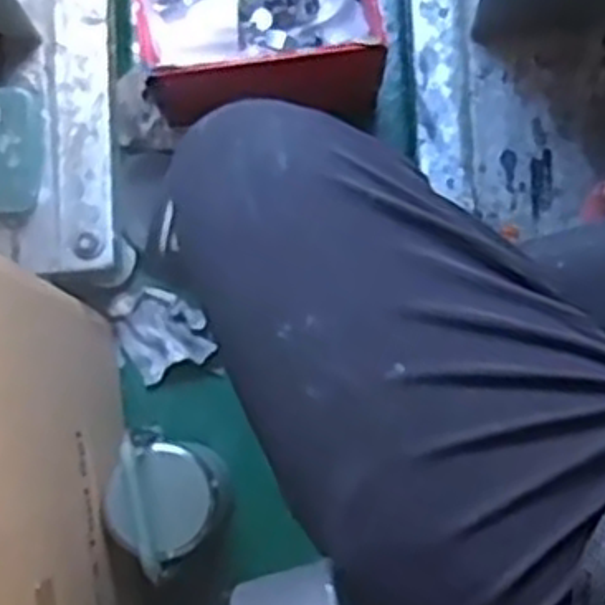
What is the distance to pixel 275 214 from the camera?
1.759 feet

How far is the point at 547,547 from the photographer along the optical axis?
0.48 meters

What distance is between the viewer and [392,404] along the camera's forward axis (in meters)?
0.50

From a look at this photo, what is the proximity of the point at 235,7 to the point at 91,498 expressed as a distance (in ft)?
1.73

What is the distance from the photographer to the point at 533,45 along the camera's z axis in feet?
3.27

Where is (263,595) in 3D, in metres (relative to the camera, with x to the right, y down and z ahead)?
(-0.017, 0.132, 0.469)

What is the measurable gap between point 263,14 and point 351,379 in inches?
26.14

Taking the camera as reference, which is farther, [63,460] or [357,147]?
[63,460]

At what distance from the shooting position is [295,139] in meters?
0.57

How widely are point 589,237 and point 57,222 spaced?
0.58m

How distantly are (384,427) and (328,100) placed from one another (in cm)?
69.6

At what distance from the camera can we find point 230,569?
3.647 feet

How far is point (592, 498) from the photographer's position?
1.594 feet

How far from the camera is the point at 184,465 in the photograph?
0.88m

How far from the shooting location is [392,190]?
0.56 metres

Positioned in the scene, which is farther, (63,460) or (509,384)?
(63,460)

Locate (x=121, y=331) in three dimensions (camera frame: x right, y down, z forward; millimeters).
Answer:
(-195, 31, 1113)

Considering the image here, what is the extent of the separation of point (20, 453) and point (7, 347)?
0.08 metres

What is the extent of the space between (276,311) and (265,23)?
61.6 cm

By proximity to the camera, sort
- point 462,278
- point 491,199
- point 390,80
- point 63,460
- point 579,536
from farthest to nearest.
point 390,80, point 491,199, point 63,460, point 462,278, point 579,536

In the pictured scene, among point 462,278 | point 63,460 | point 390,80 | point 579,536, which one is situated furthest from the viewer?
point 390,80

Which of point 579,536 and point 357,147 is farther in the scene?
point 357,147

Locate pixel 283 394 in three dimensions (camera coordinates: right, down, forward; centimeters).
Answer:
(-1.0, 4.7, 53.0)
